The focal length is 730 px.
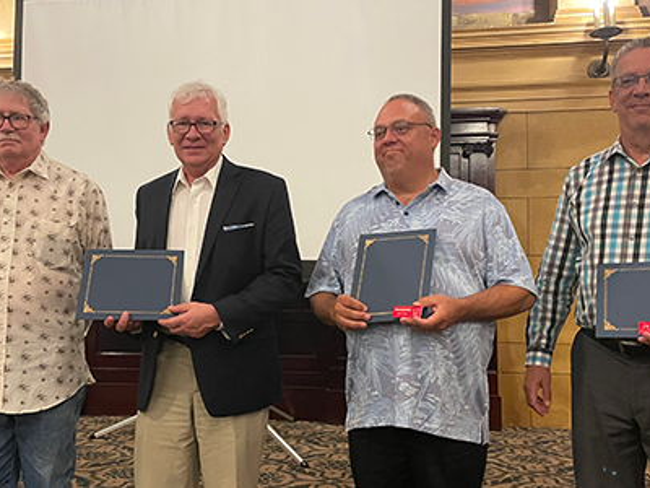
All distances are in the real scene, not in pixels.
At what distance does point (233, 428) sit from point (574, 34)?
3.97 m

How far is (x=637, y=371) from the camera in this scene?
5.80 ft

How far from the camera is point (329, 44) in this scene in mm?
4030

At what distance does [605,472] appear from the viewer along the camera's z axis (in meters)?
1.82

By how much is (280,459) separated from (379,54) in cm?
224

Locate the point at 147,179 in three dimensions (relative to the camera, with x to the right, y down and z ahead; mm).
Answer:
(-1031, -372, 4147)

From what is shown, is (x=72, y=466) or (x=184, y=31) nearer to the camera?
(x=72, y=466)

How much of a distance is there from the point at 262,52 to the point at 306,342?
1949mm

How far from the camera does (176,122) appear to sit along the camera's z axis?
1943mm

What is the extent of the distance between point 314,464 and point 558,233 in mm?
2154

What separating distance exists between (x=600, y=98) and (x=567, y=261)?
125 inches

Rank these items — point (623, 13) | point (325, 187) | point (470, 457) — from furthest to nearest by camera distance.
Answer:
point (623, 13)
point (325, 187)
point (470, 457)

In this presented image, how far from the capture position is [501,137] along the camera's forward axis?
4.93 m

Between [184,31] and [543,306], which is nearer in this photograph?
[543,306]

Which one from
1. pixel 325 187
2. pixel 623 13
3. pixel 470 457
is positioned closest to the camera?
pixel 470 457

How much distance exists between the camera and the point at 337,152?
4.03m

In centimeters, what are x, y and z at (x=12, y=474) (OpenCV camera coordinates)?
(-87, 64, 196)

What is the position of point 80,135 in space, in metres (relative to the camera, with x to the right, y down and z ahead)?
(-1.44, -0.64, 4.19)

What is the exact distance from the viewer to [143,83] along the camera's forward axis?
13.6 ft

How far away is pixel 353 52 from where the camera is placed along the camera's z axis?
4.01 m

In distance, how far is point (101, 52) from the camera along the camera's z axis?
417 centimetres

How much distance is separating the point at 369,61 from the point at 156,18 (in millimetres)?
1264

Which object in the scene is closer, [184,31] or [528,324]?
[528,324]
